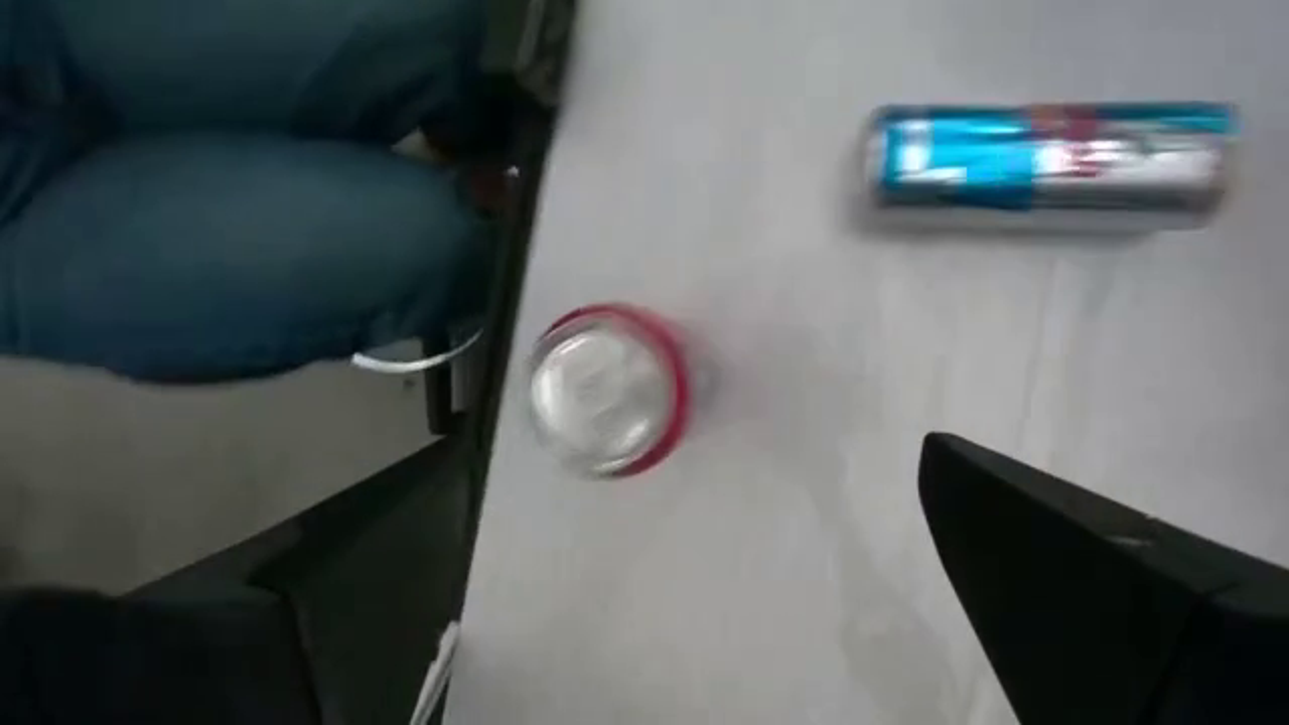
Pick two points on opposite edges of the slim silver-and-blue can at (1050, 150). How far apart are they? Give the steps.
True size ≈ 5.0 cm
Endpoints: (1050, 105), (1050, 228)
Apparent size = 228 - 105 = 123 px
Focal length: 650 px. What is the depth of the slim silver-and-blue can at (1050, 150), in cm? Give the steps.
Depth = focal length · true size / apparent size = 650 · 5.0 / 123 = 26.4 cm
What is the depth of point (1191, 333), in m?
0.294
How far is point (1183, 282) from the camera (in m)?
0.294
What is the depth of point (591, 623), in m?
0.358
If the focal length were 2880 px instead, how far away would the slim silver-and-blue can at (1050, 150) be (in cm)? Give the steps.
Depth = focal length · true size / apparent size = 2880 · 5.0 / 123 = 117.1 cm
